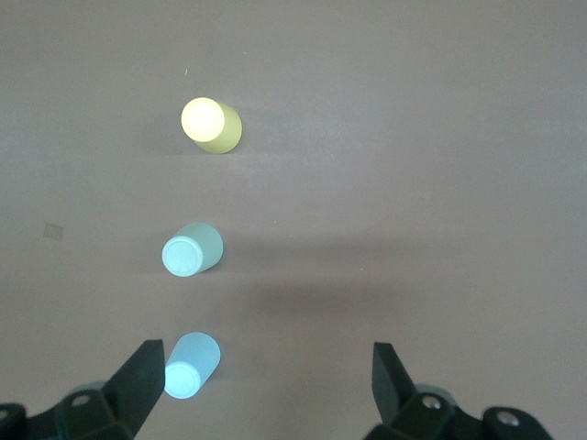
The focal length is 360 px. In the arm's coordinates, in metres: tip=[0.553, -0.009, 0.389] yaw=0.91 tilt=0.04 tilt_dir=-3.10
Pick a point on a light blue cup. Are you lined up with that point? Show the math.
Light blue cup: pixel (193, 251)
Going straight down, the gripper lands at: (293, 237)
Offset right in the picture ≈ -0.131 m
Offset up in the picture ≈ -0.004 m
Picture right, in the arm's axes = (cos(yaw), sin(yaw)) = (cos(0.91), sin(0.91)) = (0.614, 0.790)
Picture up, in the arm's axes = (-sin(yaw), cos(yaw)) = (-0.790, 0.614)
Move = offset right × picture right + offset up × picture up = -0.131 × (0.614, 0.790) + (-0.004) × (-0.790, 0.614) = (-0.077, -0.106) m
New position = tip + move = (0.553, -0.009) + (-0.077, -0.106) = (0.476, -0.115) m
Distance to move = √((-0.077)² + (-0.106)²) = 0.131 m
Lined up (within 0.02 m)? 0.131 ≥ 0.02, so no
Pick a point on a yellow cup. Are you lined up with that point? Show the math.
Yellow cup: pixel (211, 123)
Going straight down, the gripper lands at: (293, 237)
Offset right in the picture ≈ -0.100 m
Offset up in the picture ≈ 0.161 m
Picture right, in the arm's axes = (cos(yaw), sin(yaw)) = (cos(0.91), sin(0.91)) = (0.614, 0.790)
Picture up, in the arm's axes = (-sin(yaw), cos(yaw)) = (-0.790, 0.614)
Move = offset right × picture right + offset up × picture up = -0.100 × (0.614, 0.790) + 0.161 × (-0.790, 0.614) = (-0.189, 0.020) m
New position = tip + move = (0.553, -0.009) + (-0.189, 0.020) = (0.364, 0.011) m
Distance to move = √((-0.189)² + 0.020²) = 0.190 m
Lined up (within 0.02 m)? 0.190 ≥ 0.02, so no
